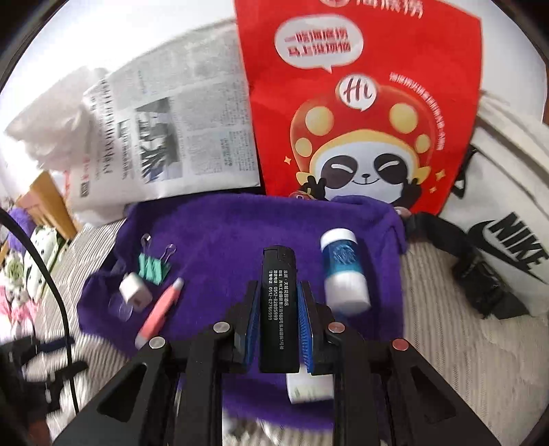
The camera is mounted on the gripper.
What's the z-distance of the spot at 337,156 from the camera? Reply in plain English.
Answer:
The camera is separated from the spot at 337,156 by 0.192m.
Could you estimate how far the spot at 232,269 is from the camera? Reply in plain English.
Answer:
The spot at 232,269 appears at a camera distance of 0.218m.
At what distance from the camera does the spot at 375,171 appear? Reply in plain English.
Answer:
In this image, the depth of the spot at 375,171 is roughly 0.193m.
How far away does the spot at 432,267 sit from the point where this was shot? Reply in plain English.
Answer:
Measured from the camera, the spot at 432,267 is 0.195m away.
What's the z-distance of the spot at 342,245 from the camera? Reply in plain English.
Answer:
The range from the camera to the spot at 342,245 is 0.183m.
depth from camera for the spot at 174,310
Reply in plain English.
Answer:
From the lens, the spot at 174,310 is about 0.189m away.
